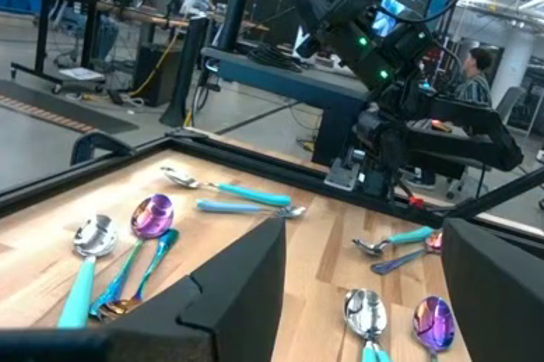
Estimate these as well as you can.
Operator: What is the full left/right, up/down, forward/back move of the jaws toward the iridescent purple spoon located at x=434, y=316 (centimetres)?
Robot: 10.0 cm right / 25.2 cm down / 28.0 cm forward.
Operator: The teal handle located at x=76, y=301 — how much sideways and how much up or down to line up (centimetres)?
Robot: 20.6 cm left / 17.2 cm down.
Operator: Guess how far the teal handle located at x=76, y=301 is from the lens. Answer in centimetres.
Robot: 35.4 cm.
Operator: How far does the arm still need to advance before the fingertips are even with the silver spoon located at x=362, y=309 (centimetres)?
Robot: 26.8 cm.
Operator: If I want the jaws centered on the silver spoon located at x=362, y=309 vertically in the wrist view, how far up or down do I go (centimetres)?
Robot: 23.4 cm down.
